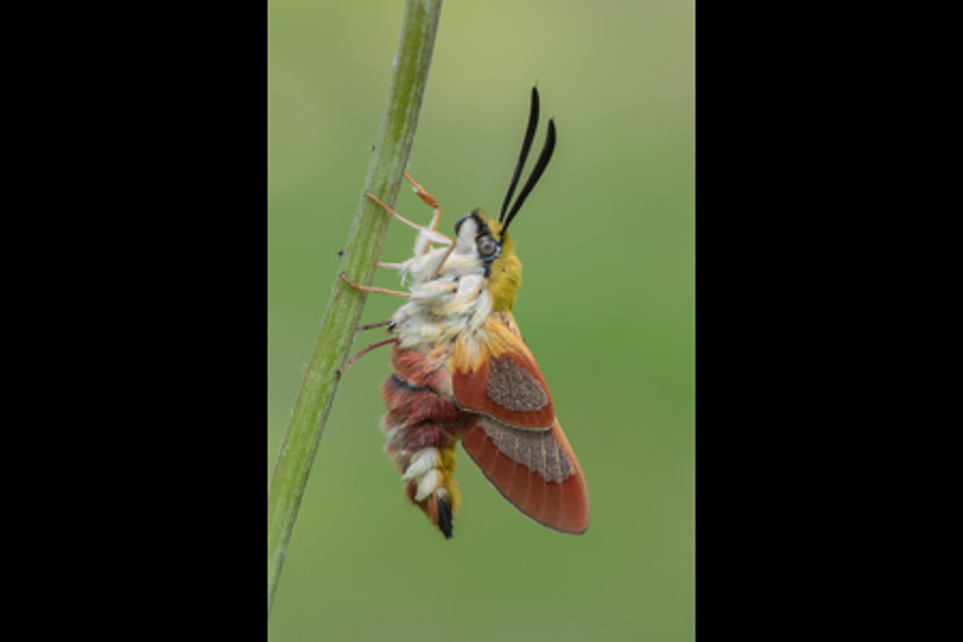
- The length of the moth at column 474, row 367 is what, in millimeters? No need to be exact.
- 32 mm.
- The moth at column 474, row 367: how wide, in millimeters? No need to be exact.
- 13 mm.
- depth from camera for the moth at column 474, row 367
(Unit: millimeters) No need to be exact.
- 87 mm.
